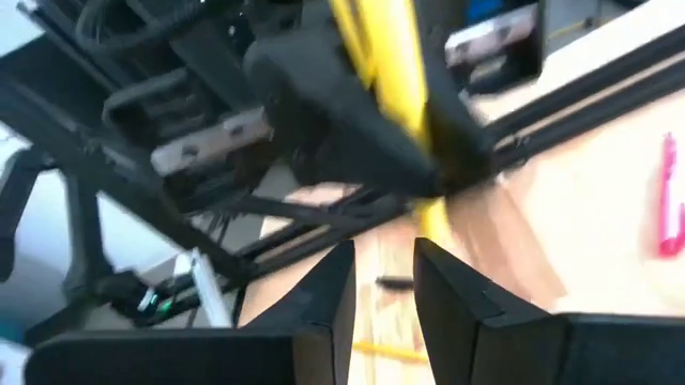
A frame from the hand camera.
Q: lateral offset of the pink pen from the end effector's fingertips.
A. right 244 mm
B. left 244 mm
A
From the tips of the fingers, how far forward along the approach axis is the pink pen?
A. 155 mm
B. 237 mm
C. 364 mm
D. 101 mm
A
